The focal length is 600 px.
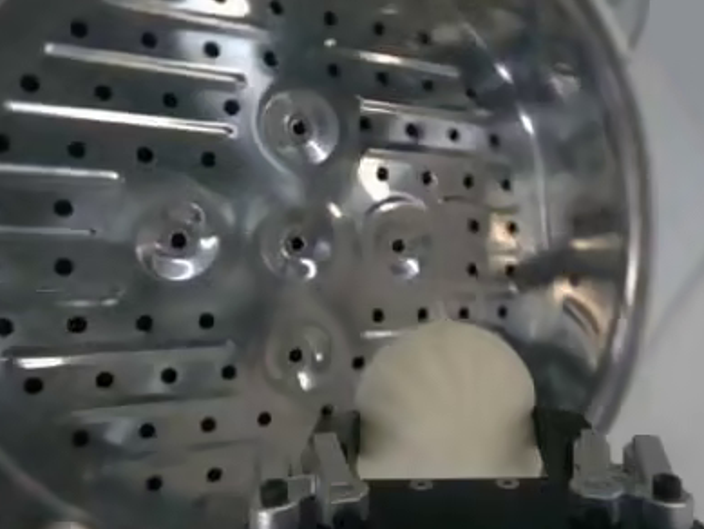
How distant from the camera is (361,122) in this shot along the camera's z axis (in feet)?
0.947

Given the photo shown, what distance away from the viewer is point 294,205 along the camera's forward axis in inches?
10.91

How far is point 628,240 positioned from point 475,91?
0.109 meters

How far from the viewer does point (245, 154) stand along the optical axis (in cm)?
26.8

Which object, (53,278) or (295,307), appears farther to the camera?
(295,307)

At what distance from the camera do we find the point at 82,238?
0.247 meters

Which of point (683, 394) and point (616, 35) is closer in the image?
point (616, 35)

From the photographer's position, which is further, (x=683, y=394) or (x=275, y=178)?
(x=683, y=394)

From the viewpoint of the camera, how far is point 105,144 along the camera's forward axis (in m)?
0.249

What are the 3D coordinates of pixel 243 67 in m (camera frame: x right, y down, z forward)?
(-0.046, -0.084, 0.266)

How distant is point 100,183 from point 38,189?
0.021 meters

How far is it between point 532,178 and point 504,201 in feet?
0.072

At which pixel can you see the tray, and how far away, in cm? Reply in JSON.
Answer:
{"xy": [203, 216], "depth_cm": 26.3}

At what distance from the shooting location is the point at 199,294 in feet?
0.866

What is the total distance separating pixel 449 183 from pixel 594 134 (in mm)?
75

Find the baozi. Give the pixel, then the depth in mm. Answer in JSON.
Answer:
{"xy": [446, 401], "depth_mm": 222}

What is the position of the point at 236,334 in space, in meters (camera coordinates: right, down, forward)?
(-0.050, 0.031, 0.271)

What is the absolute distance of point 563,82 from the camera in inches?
10.79

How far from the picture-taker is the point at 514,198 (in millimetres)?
317
